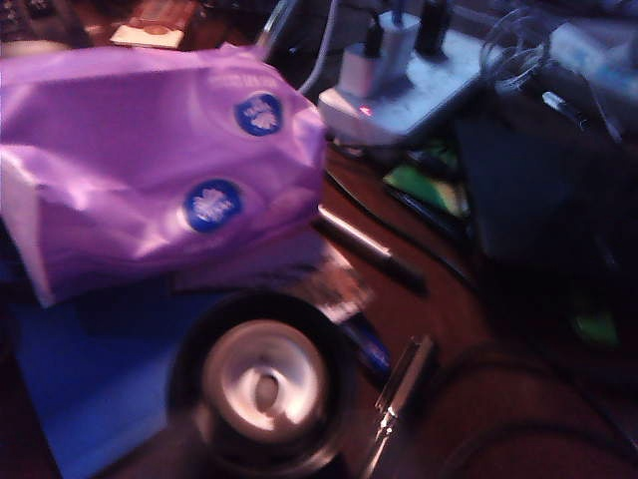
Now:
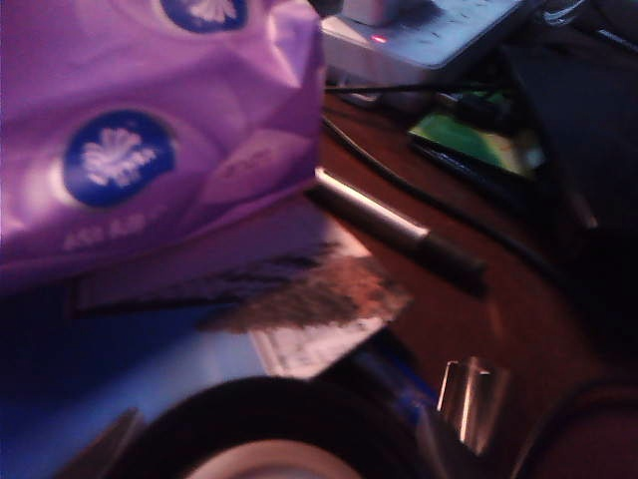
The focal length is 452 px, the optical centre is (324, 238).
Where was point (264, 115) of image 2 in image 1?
[291, 180]
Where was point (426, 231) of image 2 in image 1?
[389, 251]
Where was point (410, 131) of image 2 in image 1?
[384, 177]
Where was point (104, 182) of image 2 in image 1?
[205, 218]
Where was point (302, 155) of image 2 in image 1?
[310, 200]
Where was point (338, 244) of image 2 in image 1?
[331, 258]
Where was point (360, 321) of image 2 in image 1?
[342, 304]
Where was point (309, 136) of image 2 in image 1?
[315, 189]
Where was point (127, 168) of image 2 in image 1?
[216, 211]
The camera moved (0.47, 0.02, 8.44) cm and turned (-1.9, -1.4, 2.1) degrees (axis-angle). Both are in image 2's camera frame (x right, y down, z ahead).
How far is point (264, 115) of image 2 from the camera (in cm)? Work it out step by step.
Match in image 1: (291, 180)
Lens distortion: small
Without the rotation = (291, 180) rotated by (1.9, 1.4, -2.1) degrees = (300, 166)
Parallax in y = 166 - 115 = 51 px
Pixels from centre = 166 - 238 = -72 px
Depth = (focal length * move down - pixels from centre * move ahead) / parallax = (452 * 0.02 - (-72) * 8.44) / 51 = (9.04 - (-607.68)) / 51 = 616.72 / 51 = 12.1 cm
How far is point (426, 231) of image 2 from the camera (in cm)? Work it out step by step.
Match in image 1: (389, 251)
Lens distortion: small
Without the rotation = (389, 251) rotated by (1.9, 1.4, -2.1) degrees = (400, 233)
Parallax in x = 400 - 426 = -26 px
Pixels from centre = 400 - 324 = 76 px
Depth = (focal length * move right - pixels from centre * move ahead) / parallax = (452 * 0.47 - 76 * 8.44) / (-26) = (212.44 - 641.44) / (-26) = -429 / (-26) = 16.5 cm
